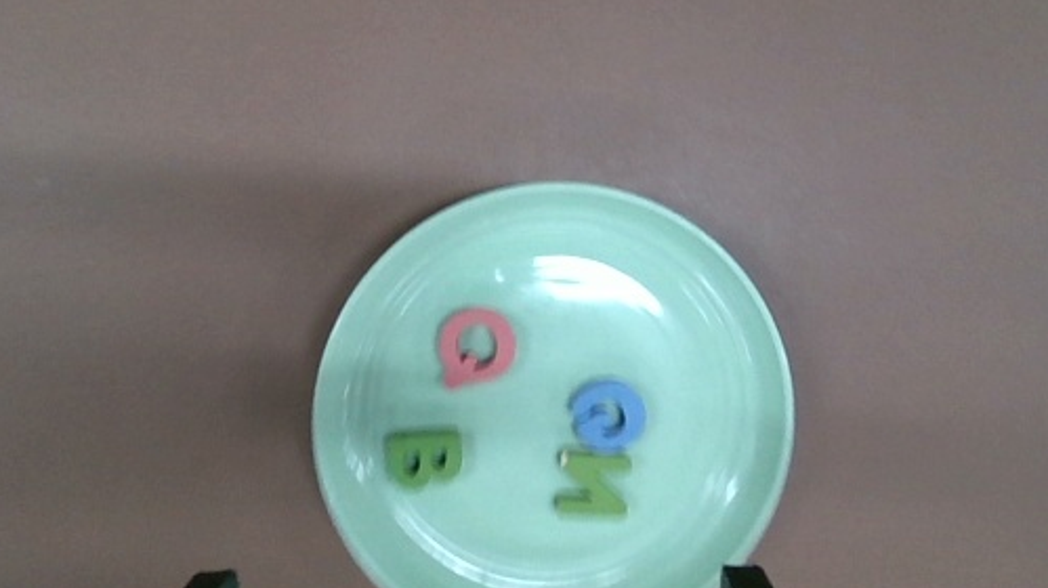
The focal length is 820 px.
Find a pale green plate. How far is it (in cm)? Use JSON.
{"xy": [610, 286], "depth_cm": 34.9}
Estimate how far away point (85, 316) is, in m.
0.345
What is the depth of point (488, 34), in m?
0.346
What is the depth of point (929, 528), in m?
0.375
